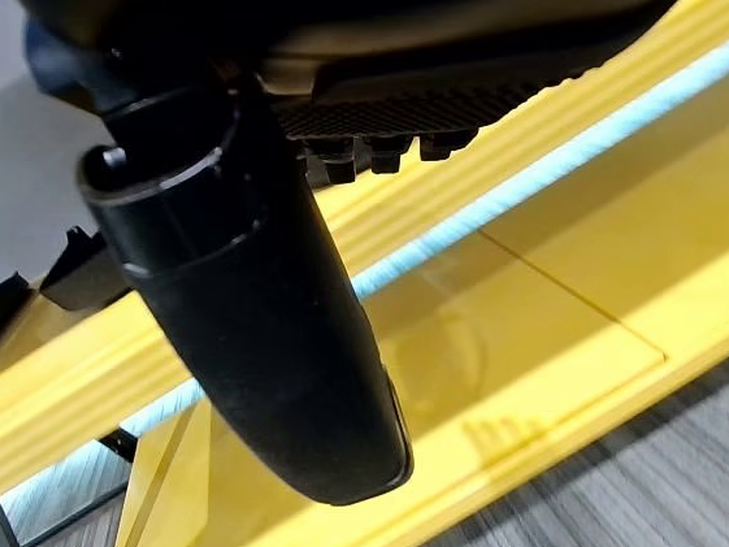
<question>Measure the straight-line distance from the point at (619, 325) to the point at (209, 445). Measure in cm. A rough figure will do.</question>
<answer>73 cm</answer>
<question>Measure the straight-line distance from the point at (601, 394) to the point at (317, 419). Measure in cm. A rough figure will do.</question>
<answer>55 cm</answer>
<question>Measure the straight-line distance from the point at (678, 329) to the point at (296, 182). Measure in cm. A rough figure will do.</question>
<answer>63 cm</answer>
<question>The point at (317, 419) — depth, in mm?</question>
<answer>69 mm</answer>
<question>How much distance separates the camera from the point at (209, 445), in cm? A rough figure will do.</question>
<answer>75 cm</answer>
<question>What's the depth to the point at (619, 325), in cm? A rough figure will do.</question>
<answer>56 cm</answer>
